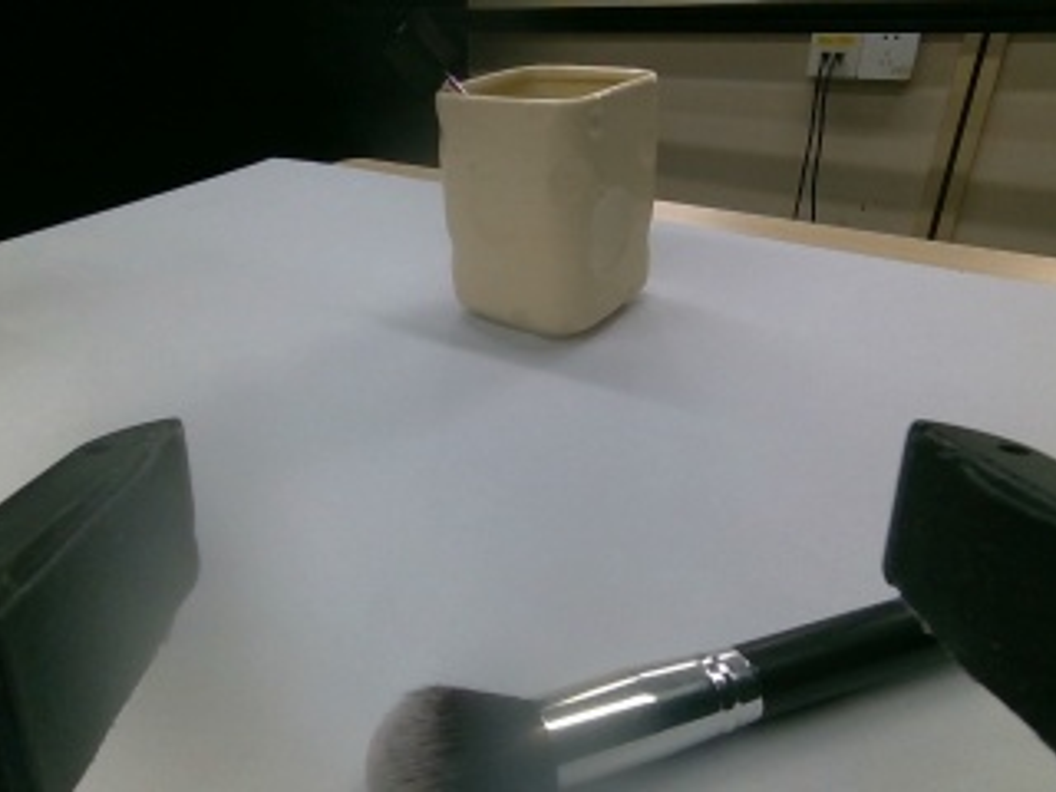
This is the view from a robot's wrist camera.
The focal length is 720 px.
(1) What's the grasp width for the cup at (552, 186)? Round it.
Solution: Approx. 10 centimeters.
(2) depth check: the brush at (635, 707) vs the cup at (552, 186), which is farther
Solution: The cup.
